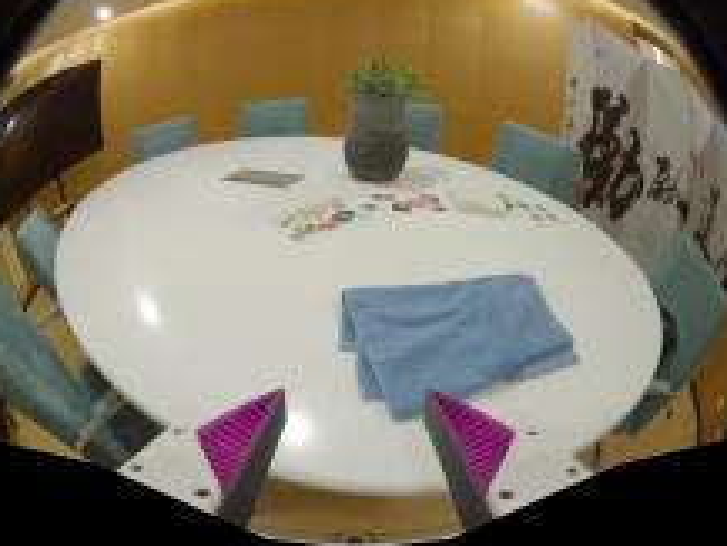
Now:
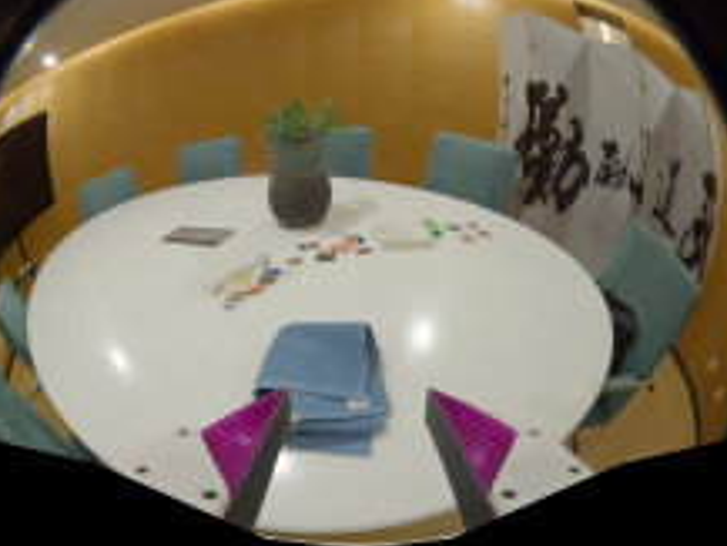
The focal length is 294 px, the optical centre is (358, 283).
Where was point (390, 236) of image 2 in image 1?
[466, 198]
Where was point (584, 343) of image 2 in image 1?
[640, 329]
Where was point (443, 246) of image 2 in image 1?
[515, 219]
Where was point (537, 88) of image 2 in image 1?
[602, 94]
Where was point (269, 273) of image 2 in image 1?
[343, 213]
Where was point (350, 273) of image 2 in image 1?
[426, 225]
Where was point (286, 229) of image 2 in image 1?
[358, 181]
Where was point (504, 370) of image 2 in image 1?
[577, 335]
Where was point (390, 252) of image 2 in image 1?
[465, 214]
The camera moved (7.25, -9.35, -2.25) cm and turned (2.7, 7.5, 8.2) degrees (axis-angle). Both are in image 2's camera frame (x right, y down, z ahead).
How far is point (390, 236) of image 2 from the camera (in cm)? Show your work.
In image 1: (466, 198)
Lens distortion: too large to triangulate
Depth ~ 79.4 cm
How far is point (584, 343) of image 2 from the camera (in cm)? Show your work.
In image 1: (640, 329)
Lens distortion: too large to triangulate
Depth ~ 48.0 cm
